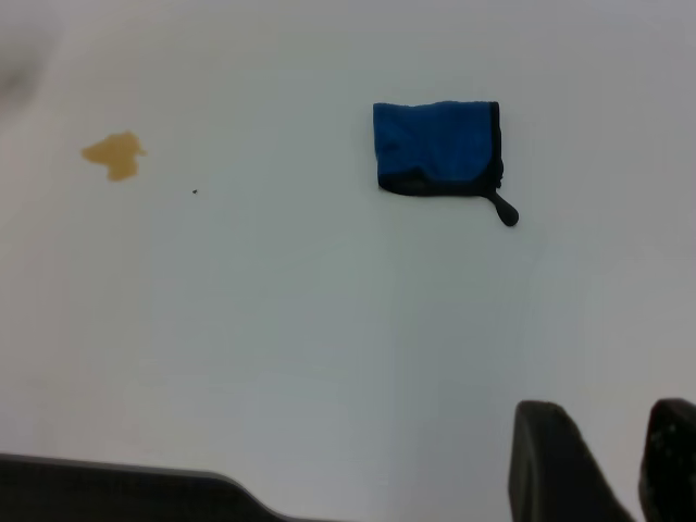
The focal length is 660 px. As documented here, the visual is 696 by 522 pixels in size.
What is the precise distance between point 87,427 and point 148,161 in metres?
0.247

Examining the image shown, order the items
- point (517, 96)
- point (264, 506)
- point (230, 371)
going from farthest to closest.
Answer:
point (517, 96)
point (230, 371)
point (264, 506)

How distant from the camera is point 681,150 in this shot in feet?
2.018

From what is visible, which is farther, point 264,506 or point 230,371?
point 230,371

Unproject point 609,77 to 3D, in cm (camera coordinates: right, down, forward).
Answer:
(26.6, -18.8, 66.3)

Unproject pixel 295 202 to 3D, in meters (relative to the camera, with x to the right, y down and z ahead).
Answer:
(-0.041, -0.057, 0.584)

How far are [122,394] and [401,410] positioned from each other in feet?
0.680

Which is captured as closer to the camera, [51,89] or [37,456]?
[37,456]

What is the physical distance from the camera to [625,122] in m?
0.632

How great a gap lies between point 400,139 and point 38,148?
33.3 centimetres

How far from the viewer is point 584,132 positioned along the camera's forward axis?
2.055 ft

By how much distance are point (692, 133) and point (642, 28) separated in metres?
0.145

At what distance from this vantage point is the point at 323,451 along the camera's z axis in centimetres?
47.2

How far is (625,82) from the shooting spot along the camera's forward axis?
25.97 inches

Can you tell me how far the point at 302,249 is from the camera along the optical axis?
559mm

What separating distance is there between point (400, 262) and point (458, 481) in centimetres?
18.0

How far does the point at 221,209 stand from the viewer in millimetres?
580

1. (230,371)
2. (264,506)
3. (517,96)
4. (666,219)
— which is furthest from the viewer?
(517,96)

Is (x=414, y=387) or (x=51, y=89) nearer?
(x=414, y=387)

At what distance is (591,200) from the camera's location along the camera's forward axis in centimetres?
58.5

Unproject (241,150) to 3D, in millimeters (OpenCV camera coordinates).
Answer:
(-93, -108, 614)

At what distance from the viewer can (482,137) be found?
0.606m

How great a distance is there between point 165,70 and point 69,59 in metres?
0.100
